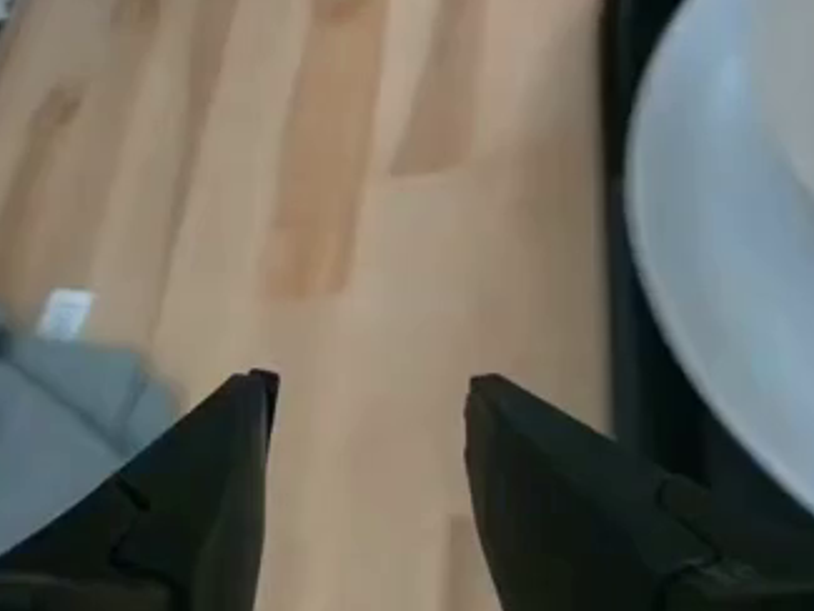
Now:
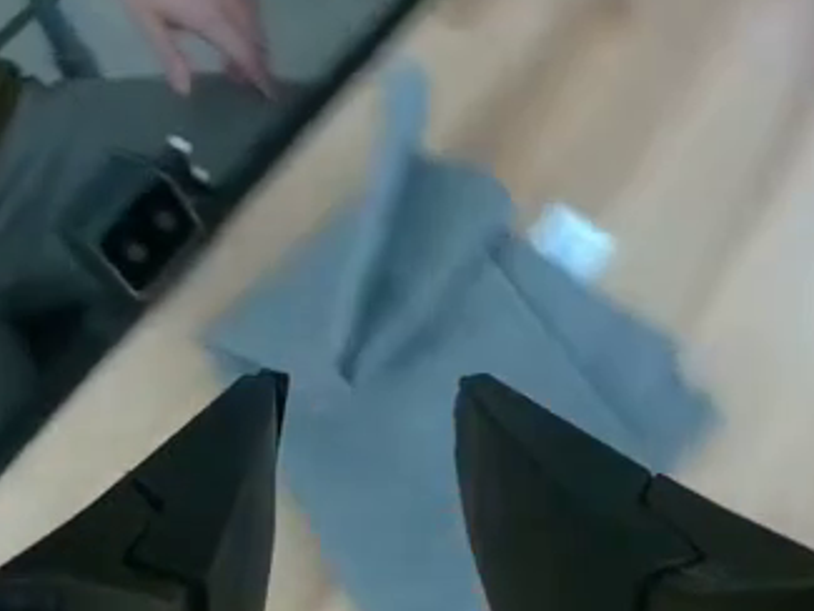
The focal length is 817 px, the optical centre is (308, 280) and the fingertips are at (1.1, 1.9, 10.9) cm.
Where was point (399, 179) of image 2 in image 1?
out of view
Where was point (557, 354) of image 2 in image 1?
[61, 410]
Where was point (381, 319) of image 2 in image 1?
out of view
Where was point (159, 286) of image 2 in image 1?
out of view
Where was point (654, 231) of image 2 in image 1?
[118, 271]
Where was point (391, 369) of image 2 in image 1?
out of view
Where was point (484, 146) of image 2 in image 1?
out of view
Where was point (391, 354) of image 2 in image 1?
out of view
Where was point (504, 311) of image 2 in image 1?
[18, 394]
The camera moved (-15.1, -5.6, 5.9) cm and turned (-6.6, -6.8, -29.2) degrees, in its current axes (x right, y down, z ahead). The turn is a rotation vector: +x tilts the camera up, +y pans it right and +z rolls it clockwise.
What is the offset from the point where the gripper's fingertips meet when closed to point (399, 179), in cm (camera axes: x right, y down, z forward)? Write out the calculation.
In image 1: out of view, so can't triangulate
Depth by eye ~ 30.9 cm
Right of the camera = (x - centre x) * depth / focal length = (399 - 308) * 30.9 / 817 = 3.4 cm
Down from the camera = (y - centre y) * depth / focal length = (179 - 280) * 30.9 / 817 = -3.8 cm
Offset = (right, down, depth) - fingertips = (3.4, -3.8, 30.9) - (1.1, 1.9, 10.9) = (2.3, -5.7, 20.0) cm
Is that point where the fingertips would close? no
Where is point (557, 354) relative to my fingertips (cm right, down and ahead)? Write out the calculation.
In image 1: (61, 410)
Lens distortion: small
Without the rotation = (61, 410) rotated by (6.6, 6.8, 29.2) degrees = (153, 208)
Disparity in x = 153 - 557 = -404 px
Pixels from centre = 153 - 308 = -155 px
Depth = (focal length * move right - pixels from centre * move ahead) / disparity = (817 * (-15.1) - (-155) * 5.9) / (-404) = (-12336.7 - (-914.5)) / (-404) = -11422.2 / (-404) = 28.3 cm
Right of the camera = (x - centre x) * depth / focal length = (557 - 308) * 28.3 / 817 = 8.6 cm
Down from the camera = (y - centre y) * depth / focal length = (354 - 280) * 28.3 / 817 = 2.6 cm
Offset = (right, down, depth) - fingertips = (8.6, 2.6, 28.3) - (1.1, 1.9, 10.9) = (7.5, 0.7, 17.4) cm
Is that point where the fingertips would close? no
